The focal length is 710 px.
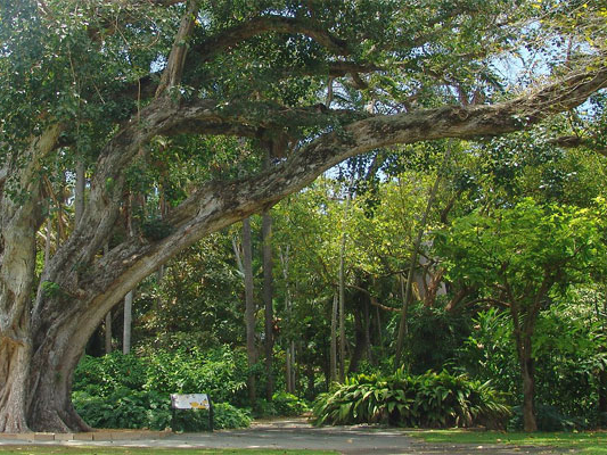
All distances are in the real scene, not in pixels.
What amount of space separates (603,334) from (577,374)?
3.82 ft

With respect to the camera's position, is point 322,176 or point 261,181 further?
point 322,176

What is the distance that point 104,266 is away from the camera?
1200 cm

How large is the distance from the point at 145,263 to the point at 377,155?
5.68 m

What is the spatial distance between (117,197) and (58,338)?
2.56 meters

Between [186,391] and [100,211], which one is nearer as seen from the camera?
[100,211]

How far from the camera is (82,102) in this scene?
468 inches

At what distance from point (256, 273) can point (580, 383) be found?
59.7 feet

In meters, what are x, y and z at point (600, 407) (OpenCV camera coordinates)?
(6.23, 3.79, 14.74)

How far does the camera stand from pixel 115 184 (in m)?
12.3

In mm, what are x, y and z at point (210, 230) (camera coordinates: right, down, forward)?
(-1625, 49, 12412)

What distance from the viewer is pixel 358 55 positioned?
43.6ft

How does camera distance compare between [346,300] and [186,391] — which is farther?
[346,300]

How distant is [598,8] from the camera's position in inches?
444

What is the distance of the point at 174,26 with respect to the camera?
43.3 ft

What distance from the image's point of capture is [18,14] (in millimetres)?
11050

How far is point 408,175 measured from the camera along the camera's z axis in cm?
2129

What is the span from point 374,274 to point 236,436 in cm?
1106

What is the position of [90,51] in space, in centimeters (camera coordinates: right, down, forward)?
(-339, -280, 1139)

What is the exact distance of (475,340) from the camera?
1655 centimetres

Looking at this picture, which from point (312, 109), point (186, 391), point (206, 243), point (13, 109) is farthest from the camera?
point (206, 243)

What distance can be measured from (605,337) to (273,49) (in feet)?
29.4

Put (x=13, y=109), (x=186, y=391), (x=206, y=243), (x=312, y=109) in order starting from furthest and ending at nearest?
(x=206, y=243)
(x=186, y=391)
(x=312, y=109)
(x=13, y=109)
